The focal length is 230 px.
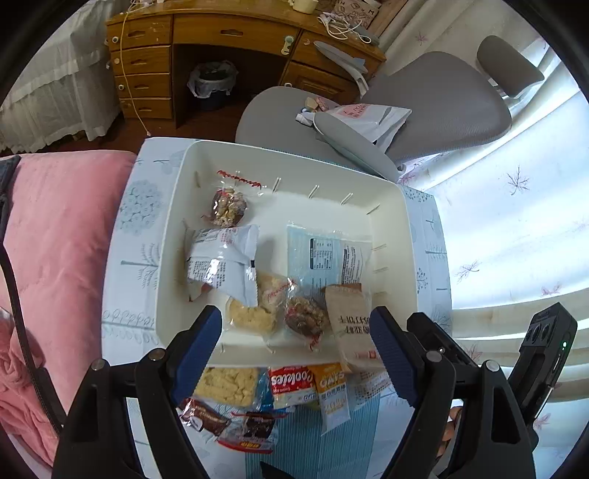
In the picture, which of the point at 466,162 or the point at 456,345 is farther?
the point at 466,162

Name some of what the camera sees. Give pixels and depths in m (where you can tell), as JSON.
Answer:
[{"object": "grey office chair", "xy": [423, 107], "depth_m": 0.453}, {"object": "wooden desk", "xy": [236, 37]}, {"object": "brown cracker pack", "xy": [350, 328], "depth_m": 0.235}, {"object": "white bin", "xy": [396, 206], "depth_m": 0.325}, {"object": "pink bed", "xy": [55, 258]}]

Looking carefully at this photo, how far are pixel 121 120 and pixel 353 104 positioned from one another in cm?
126.6

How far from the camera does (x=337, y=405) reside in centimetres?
25.1

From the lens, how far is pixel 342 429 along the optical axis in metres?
0.274

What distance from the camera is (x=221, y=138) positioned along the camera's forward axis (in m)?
1.057

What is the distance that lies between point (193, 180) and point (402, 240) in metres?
0.307

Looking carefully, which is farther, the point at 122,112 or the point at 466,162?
the point at 122,112

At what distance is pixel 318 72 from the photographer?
2.293ft

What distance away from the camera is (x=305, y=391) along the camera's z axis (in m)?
0.243

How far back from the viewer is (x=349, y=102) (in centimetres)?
84.0

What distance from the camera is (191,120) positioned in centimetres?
103.2

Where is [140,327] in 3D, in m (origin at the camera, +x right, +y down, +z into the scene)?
(-0.198, 0.100, 0.231)

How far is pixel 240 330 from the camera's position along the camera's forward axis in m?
0.262

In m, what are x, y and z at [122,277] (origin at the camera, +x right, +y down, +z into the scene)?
(-0.228, 0.036, 0.239)

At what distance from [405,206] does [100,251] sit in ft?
1.914

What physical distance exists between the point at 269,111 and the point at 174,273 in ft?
2.089

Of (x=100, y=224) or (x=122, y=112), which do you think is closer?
(x=100, y=224)
